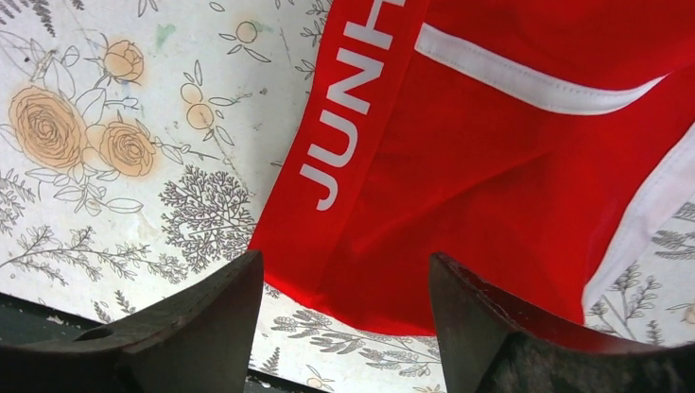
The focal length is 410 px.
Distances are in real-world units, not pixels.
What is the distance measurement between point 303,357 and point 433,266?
0.120 metres

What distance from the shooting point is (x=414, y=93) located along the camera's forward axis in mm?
157

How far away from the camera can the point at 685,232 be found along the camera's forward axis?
6.44 inches

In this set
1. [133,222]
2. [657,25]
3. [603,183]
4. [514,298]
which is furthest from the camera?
[133,222]

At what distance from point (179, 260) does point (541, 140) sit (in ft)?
0.584

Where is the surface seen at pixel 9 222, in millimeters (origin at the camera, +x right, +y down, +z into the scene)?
(-184, 14, 220)

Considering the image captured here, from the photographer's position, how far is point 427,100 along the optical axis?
0.157m

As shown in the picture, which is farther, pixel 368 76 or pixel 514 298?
pixel 368 76

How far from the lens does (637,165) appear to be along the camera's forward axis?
15.6 centimetres

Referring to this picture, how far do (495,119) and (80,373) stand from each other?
0.481ft

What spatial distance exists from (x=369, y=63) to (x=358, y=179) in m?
0.045

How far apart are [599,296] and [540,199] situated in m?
0.061

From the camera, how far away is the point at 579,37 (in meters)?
0.140

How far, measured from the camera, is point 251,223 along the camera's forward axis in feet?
0.640

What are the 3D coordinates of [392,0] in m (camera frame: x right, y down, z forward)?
(0.016, -0.069, 0.146)

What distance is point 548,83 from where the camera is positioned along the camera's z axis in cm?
14.6

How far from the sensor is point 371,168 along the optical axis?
16.9 cm

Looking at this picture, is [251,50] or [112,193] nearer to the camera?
[251,50]

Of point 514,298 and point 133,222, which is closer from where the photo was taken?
point 514,298

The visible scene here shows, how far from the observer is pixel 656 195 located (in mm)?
160

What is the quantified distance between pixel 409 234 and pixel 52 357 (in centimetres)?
14.3

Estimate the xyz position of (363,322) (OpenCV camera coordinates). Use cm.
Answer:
(0.7, 5.8, 18.6)

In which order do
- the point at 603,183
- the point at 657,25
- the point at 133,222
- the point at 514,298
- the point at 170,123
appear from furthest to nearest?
the point at 133,222 > the point at 170,123 > the point at 603,183 > the point at 657,25 > the point at 514,298
